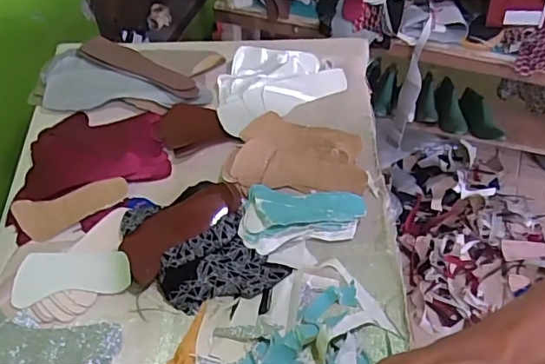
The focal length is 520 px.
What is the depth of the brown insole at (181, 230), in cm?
77.4
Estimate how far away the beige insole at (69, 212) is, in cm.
80.4
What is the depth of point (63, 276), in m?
0.72
